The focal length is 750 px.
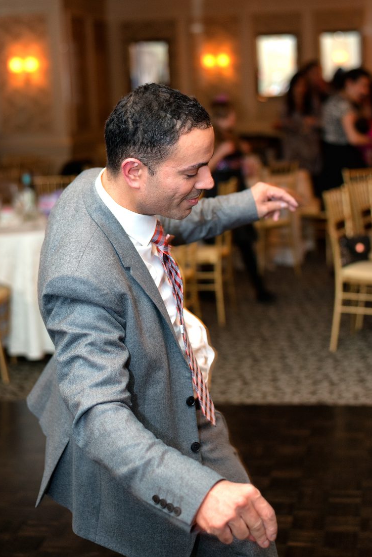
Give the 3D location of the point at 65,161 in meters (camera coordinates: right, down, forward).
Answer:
(-1.70, -1.65, 10.62)

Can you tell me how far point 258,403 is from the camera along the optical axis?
3953 millimetres

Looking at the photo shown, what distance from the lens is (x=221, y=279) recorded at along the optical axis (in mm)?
5523

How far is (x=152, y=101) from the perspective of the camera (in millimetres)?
1381

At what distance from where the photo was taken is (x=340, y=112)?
6823mm

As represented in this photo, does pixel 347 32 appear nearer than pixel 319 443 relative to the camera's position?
No

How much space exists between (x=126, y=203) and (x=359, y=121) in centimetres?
573

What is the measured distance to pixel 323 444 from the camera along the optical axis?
3401 mm

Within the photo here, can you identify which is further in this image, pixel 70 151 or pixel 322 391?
pixel 70 151

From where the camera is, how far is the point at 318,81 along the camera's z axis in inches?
329

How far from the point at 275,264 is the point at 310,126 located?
1.56m

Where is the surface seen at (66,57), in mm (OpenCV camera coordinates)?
(-1660, -3076, 10514)

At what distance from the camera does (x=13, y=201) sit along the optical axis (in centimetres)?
565

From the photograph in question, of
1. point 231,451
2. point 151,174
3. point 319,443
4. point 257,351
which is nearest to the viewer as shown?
point 151,174

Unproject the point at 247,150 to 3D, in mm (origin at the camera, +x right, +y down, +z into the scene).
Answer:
(673, -1392, 8176)

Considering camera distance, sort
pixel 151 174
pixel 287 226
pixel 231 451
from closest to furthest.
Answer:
pixel 151 174 < pixel 231 451 < pixel 287 226

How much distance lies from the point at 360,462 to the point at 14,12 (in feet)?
29.5

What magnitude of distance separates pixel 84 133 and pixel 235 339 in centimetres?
688

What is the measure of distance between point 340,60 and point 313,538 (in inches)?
432

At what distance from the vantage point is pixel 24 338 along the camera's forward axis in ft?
15.5

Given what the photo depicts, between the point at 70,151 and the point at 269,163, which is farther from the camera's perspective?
the point at 70,151

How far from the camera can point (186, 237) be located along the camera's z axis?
80.2 inches

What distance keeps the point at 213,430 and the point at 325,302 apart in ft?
14.2
